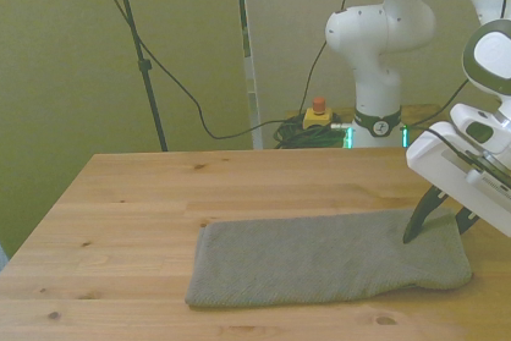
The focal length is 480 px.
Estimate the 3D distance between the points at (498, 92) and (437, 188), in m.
0.15
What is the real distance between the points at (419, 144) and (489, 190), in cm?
11.4
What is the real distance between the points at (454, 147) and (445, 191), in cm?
6.6
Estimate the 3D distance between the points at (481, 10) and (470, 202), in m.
0.31
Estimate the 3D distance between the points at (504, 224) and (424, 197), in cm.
11.3
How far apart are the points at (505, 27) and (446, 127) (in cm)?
14.1
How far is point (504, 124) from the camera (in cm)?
60.0
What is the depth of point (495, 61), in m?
0.60
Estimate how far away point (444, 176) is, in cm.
64.2
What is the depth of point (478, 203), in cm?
65.4
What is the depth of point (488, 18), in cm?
73.4
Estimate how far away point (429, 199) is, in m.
0.67
